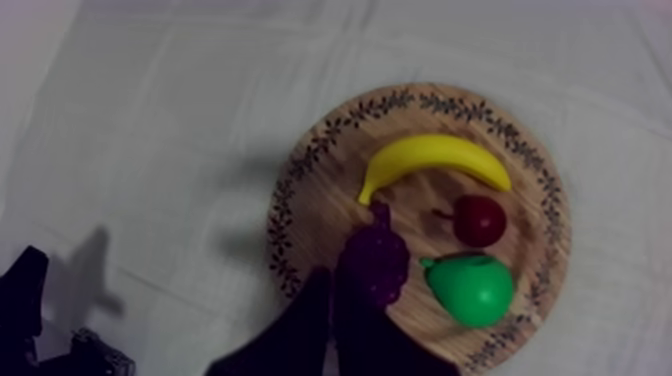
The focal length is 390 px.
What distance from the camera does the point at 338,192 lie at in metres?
0.39

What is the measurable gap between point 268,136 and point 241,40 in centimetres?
13.0

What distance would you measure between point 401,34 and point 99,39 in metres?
0.44

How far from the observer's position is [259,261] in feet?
1.27

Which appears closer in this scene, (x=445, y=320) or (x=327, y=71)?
(x=445, y=320)

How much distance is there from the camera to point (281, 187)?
1.271 ft

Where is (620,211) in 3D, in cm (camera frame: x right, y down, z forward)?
(29.7, 2.4, 34.6)

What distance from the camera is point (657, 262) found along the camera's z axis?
13.08 inches

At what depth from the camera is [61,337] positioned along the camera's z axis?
0.40 metres

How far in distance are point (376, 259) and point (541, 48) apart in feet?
0.97

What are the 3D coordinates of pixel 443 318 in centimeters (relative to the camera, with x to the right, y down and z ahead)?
(9.4, 12.6, 35.6)

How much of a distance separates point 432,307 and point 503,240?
9.5cm

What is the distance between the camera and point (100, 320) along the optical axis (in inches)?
15.75

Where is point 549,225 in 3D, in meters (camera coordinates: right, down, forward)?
(0.202, 0.036, 0.350)

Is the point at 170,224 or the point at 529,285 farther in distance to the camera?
the point at 170,224

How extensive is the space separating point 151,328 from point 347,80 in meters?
0.36

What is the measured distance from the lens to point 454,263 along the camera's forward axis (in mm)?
335

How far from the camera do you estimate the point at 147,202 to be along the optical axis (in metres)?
0.41

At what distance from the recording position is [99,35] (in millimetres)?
465

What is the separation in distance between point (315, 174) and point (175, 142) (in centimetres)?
17.6

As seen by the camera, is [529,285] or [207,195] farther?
[207,195]
